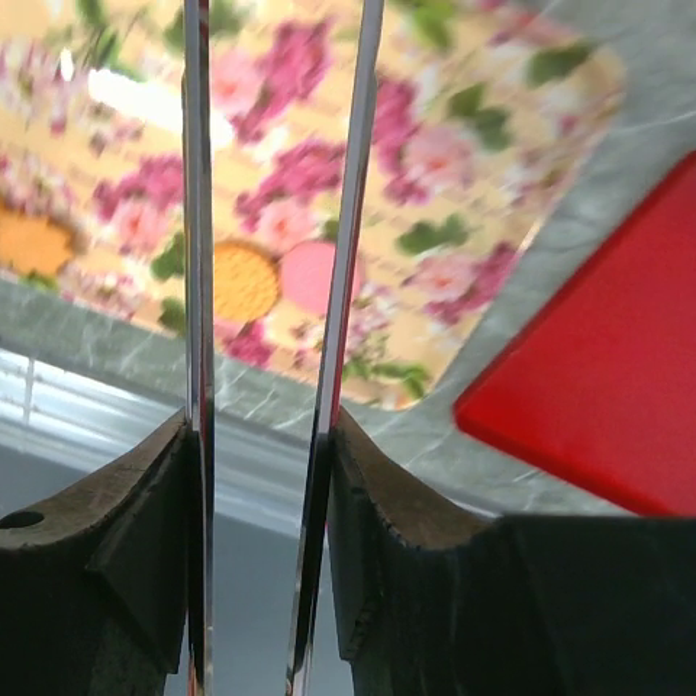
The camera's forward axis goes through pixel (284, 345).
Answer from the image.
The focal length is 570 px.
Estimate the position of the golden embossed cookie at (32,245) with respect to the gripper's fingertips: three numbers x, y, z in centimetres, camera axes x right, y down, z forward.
-13.0, -7.2, 15.8

